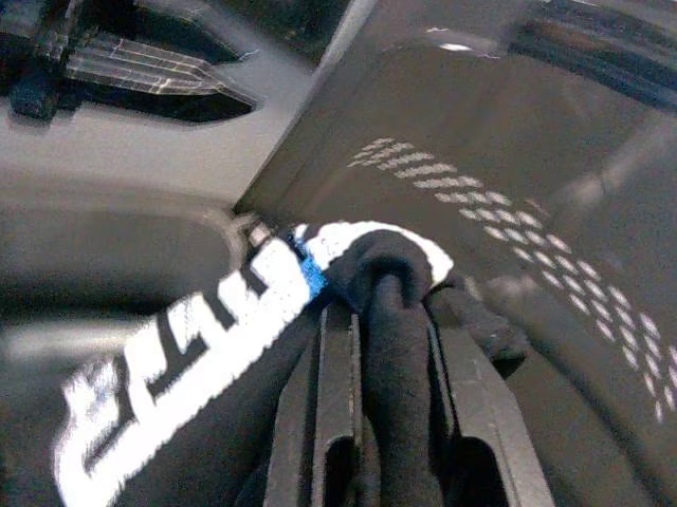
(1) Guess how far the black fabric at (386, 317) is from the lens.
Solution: ~0.087 m
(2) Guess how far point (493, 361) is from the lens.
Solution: ~0.102 m
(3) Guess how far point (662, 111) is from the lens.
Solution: ~0.250 m
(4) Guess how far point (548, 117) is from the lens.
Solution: ~0.289 m
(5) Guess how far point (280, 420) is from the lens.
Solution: ~0.071 m
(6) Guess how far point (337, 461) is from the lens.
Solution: ~0.069 m
